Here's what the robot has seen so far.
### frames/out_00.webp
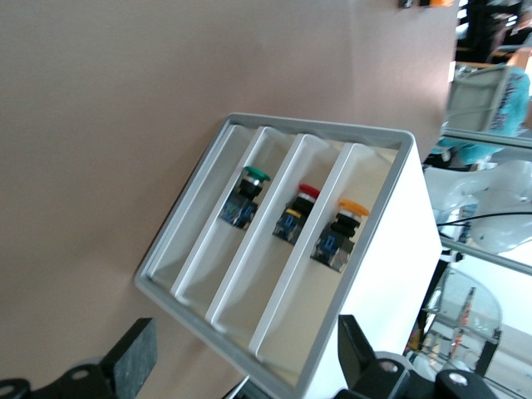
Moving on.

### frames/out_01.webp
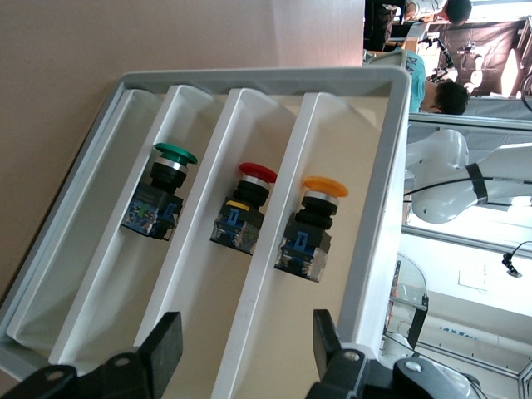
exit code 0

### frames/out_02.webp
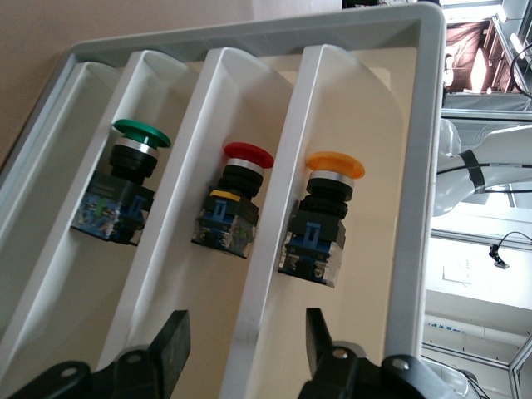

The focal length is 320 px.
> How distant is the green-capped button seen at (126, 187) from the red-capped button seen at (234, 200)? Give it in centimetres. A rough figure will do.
7 cm.
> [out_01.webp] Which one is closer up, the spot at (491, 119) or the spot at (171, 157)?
The spot at (171, 157).
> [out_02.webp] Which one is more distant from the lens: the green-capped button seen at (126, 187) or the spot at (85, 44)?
The spot at (85, 44).
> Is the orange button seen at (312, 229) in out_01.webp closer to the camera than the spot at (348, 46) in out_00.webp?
Yes.
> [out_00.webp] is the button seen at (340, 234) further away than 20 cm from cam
Yes.
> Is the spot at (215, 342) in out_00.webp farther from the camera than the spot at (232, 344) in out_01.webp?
Yes.
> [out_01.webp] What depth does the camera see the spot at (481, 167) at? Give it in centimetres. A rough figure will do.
65 cm.
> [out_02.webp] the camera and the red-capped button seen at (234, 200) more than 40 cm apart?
No.
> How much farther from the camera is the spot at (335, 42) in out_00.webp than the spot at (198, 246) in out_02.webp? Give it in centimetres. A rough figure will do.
43 cm.
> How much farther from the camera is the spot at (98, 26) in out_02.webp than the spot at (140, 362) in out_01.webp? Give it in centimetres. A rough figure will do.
18 cm.
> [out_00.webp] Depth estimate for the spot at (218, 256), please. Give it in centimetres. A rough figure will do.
42 cm.
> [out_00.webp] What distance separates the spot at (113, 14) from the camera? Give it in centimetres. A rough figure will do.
34 cm.
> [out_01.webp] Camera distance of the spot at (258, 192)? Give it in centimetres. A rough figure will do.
28 cm.
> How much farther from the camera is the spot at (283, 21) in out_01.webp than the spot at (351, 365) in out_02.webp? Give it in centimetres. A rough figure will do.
53 cm.
